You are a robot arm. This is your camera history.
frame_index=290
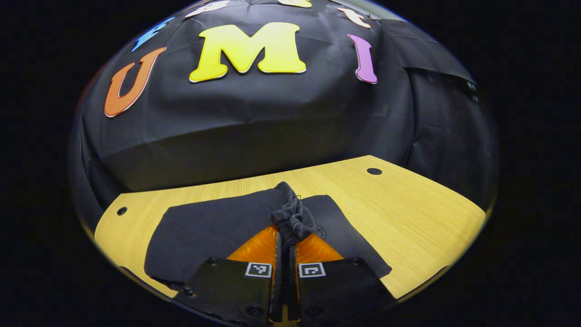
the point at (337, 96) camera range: 397 mm
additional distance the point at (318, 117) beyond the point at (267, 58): 124 mm
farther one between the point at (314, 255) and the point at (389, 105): the point at (389, 105)
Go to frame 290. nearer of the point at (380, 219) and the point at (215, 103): the point at (380, 219)
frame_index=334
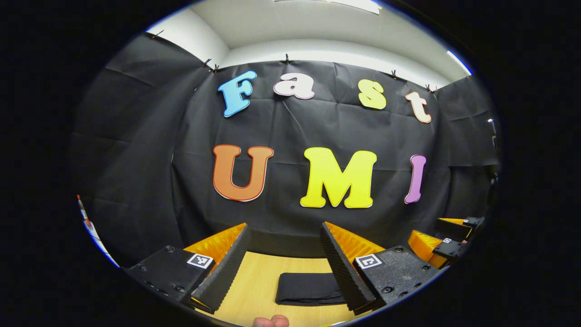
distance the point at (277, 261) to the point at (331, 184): 502 mm
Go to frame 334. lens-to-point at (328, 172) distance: 600 mm
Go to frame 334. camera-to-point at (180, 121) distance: 637 mm
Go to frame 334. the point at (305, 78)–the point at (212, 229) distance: 1021 mm
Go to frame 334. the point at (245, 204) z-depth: 614 mm
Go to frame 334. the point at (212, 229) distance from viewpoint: 615 mm
